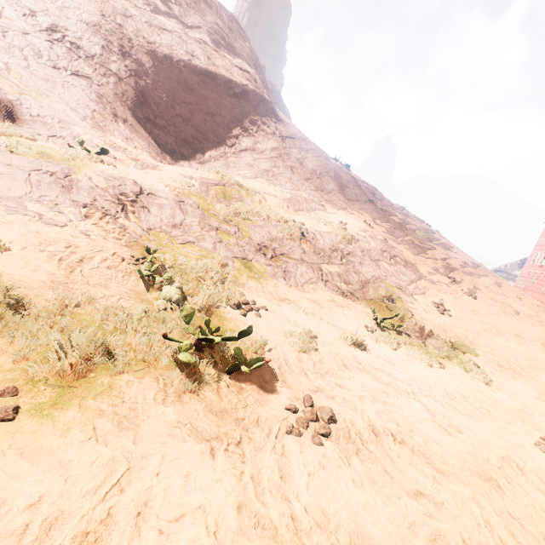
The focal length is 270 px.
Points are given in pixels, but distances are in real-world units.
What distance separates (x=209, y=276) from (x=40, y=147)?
4.71 m

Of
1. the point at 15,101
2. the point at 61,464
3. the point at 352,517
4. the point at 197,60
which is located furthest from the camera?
the point at 197,60

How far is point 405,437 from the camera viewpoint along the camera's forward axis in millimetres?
3262

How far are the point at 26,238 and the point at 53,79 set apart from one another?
854 centimetres

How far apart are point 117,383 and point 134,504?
117cm

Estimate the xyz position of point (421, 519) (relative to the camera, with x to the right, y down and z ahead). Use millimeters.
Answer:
(1254, 2069, 2287)

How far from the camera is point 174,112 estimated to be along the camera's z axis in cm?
1320

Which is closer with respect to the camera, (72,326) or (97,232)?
(72,326)

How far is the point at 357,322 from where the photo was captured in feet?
22.9

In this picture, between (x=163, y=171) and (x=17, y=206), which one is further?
(x=163, y=171)

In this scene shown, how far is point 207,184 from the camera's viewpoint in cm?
904

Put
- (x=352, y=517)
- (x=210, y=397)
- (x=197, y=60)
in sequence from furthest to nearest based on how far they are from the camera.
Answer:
(x=197, y=60) > (x=210, y=397) > (x=352, y=517)

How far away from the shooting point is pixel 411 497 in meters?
2.48

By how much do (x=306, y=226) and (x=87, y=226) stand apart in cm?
679

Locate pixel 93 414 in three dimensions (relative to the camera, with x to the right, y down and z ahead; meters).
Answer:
(-1.49, 1.18, 2.27)

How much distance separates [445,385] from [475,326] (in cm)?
570

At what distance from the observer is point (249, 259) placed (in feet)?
24.5

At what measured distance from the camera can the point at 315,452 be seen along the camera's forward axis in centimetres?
259

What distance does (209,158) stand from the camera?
45.3ft

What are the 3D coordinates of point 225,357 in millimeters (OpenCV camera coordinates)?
(-636, 1140, 3666)

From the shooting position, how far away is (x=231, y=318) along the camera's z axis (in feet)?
16.0

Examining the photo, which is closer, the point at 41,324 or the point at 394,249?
the point at 41,324

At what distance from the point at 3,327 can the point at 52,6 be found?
1529 cm
